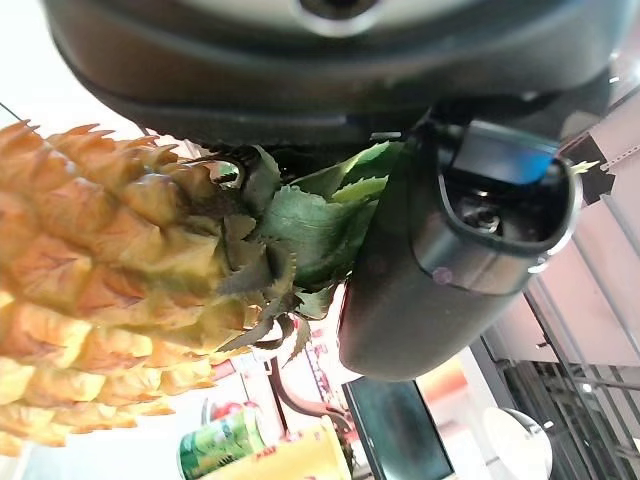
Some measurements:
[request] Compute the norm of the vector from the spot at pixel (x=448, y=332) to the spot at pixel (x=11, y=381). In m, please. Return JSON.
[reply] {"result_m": 0.105}
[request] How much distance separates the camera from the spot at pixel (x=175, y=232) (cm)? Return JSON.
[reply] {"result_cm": 7.8}
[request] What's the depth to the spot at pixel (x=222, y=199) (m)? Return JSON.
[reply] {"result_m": 0.085}
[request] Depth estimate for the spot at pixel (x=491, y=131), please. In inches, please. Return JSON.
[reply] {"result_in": 2.0}
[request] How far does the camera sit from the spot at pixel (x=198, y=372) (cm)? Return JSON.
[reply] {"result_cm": 9.7}
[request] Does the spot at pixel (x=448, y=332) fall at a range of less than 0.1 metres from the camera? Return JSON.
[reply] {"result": true}
